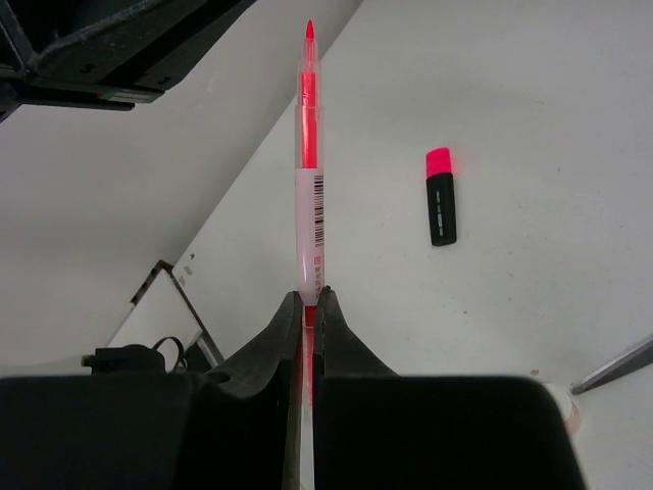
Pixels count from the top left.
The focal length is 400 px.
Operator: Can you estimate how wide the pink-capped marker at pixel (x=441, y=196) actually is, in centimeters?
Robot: Best guess: 2.5 centimeters.
